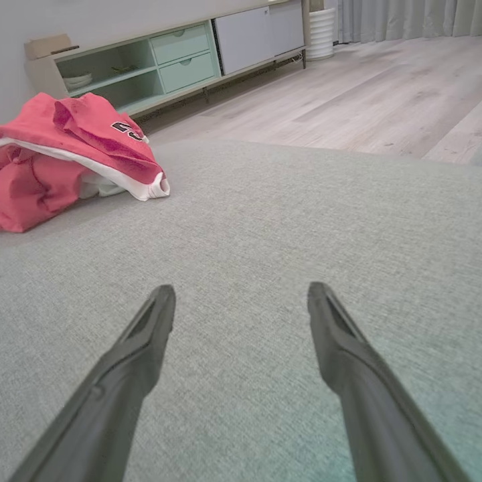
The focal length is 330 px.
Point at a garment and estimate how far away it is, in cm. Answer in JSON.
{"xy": [67, 154], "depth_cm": 29.7}
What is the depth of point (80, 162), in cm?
30.2
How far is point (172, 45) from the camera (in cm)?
184.5
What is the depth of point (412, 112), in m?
1.451
